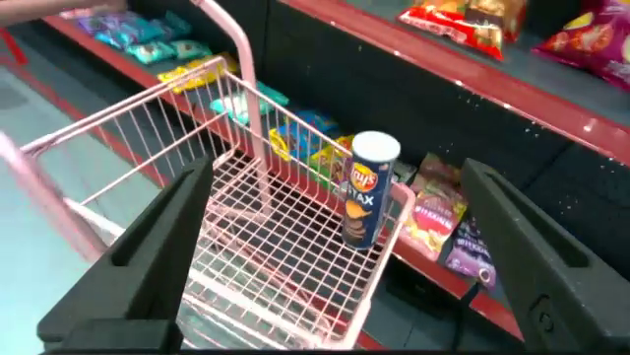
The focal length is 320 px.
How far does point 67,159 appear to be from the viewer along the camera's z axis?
1430mm

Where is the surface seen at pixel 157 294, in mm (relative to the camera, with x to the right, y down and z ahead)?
(-39, 28, 82)

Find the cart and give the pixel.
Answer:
(148, 118)

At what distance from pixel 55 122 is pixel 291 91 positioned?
4.182ft

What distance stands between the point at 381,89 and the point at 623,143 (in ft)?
1.824

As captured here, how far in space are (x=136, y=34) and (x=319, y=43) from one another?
2.050 feet

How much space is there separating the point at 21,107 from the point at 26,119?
0.094 m

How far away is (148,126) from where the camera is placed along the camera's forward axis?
1351 millimetres

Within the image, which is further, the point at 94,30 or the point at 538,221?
the point at 94,30

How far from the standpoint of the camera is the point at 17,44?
1.739m

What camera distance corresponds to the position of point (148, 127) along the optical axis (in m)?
1.349

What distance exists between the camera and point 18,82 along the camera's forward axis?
65.77 inches

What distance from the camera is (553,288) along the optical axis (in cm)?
7.6

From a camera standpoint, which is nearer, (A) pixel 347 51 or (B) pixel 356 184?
(B) pixel 356 184

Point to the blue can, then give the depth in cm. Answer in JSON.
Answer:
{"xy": [366, 189], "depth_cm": 48.3}

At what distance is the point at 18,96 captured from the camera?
1.612m

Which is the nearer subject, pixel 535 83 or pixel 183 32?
pixel 535 83

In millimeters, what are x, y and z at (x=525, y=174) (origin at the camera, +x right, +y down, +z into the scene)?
(534, -23, 798)

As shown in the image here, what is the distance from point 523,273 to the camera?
0.290ft
